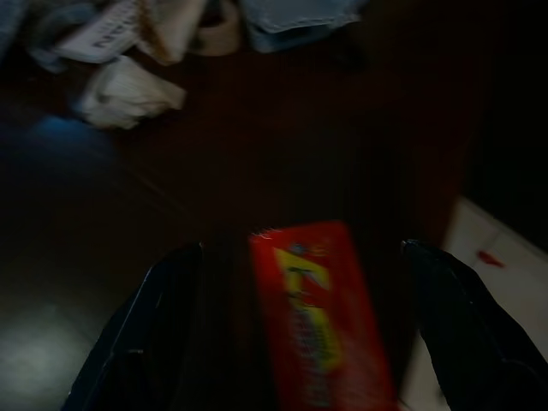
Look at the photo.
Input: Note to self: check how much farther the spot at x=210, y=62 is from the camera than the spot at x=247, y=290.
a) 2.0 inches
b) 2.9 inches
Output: b) 2.9 inches
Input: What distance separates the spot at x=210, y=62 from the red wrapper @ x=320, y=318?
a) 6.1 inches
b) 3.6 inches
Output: a) 6.1 inches
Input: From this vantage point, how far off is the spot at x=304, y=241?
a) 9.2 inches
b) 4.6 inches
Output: b) 4.6 inches
